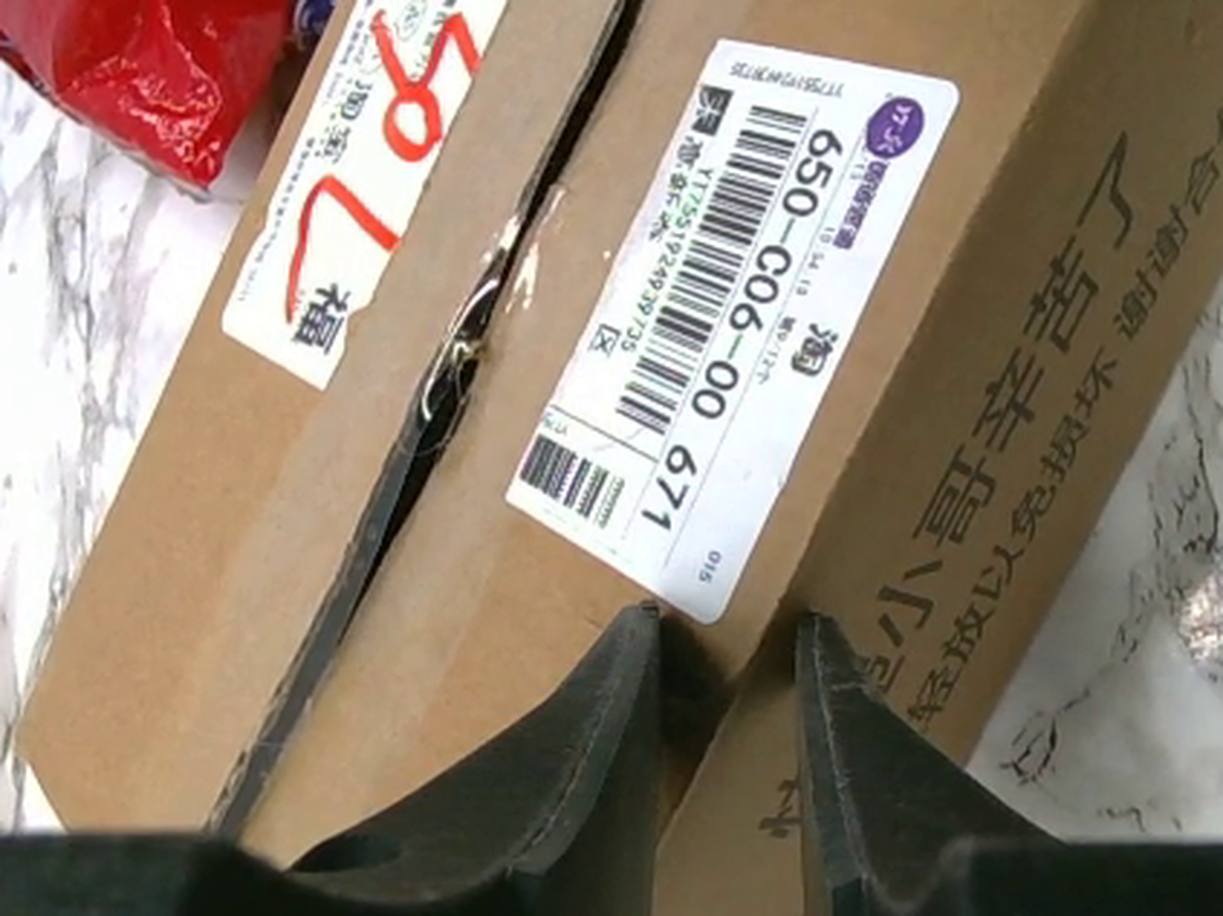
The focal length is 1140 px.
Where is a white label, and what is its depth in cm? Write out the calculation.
Position in the image: (675, 426)
Edge pixels: (611, 562), (843, 64)
Size in pixels = √((843 − 611)² + (562 − 64)²) = 549 px
Real size ≈ 7.3 cm
Depth = focal length × real size ÷ size in pixels = 1140 × 7.3 ÷ 549 = 15.2 cm
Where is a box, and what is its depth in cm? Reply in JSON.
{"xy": [958, 93], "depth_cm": 14.0}
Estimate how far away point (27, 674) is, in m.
0.41
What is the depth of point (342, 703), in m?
0.18
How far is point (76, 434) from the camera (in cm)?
42.6
